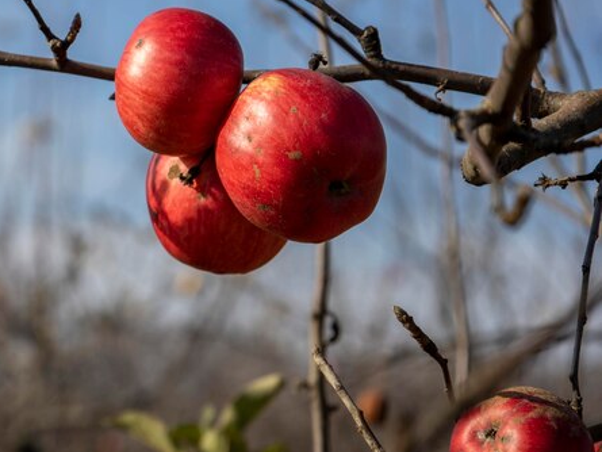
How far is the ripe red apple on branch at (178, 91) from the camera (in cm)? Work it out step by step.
Opposite edges: (176, 7), (176, 156)
True size ≈ 6.3 cm
Size in pixels = 156 - 7 = 149 px
Focal length ≈ 2040 px
Depth = focal length × true size / size in pixels = 2040 × 6.3 / 149 = 86.3 cm
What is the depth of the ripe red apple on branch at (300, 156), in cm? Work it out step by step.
Opposite edges: (300, 68), (301, 243)
True size ≈ 7.1 cm
Size in pixels = √((301 - 300)² + (243 - 68)²) = 175 px
Depth = focal length × true size / size in pixels = 2040 × 7.1 / 175 = 82.8 cm
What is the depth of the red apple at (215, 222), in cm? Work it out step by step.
Opposite edges: (153, 155), (253, 271)
True size ≈ 6.7 cm
Size in pixels = √((253 - 153)² + (271 - 155)²) = 153 px
Depth = focal length × true size / size in pixels = 2040 × 6.7 / 153 = 89.3 cm
